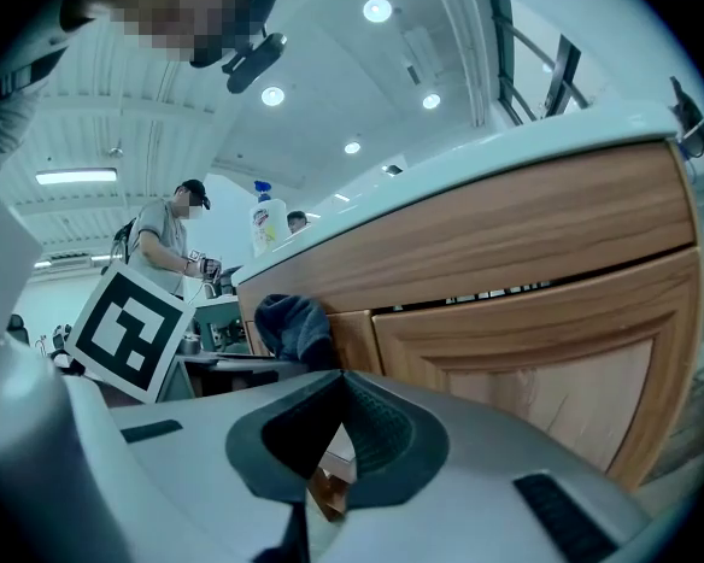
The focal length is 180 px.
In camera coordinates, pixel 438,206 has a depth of 0.115 m.
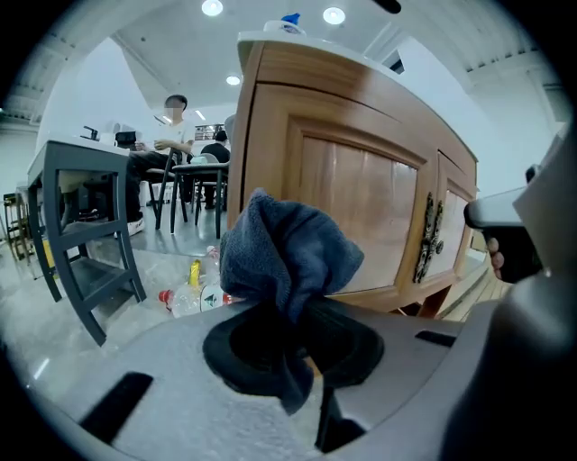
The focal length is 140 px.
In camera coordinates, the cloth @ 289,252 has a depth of 0.090 m.
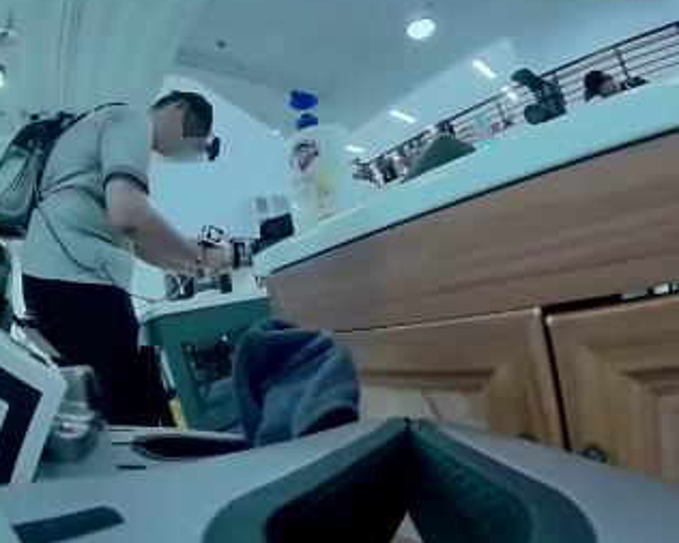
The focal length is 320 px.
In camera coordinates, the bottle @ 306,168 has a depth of 0.390 m.
